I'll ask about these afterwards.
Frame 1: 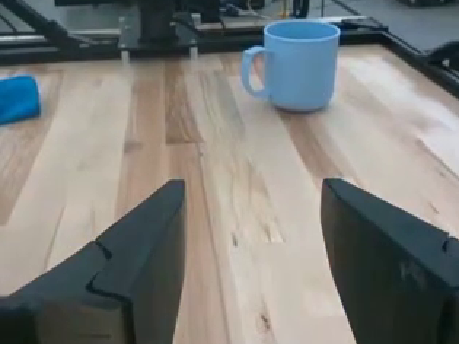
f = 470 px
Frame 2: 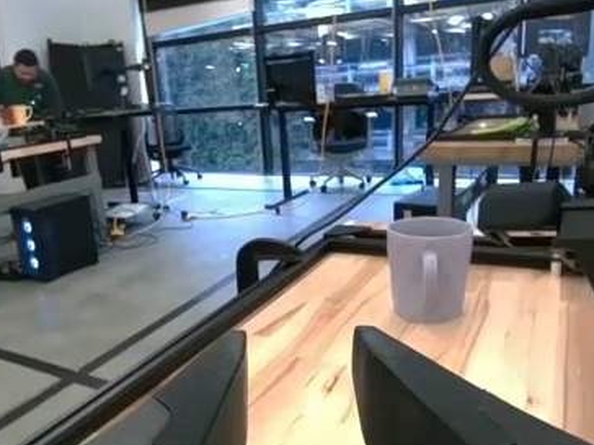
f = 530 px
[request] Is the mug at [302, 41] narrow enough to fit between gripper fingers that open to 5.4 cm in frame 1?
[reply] No
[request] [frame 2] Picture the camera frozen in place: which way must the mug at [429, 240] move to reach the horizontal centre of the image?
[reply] Left
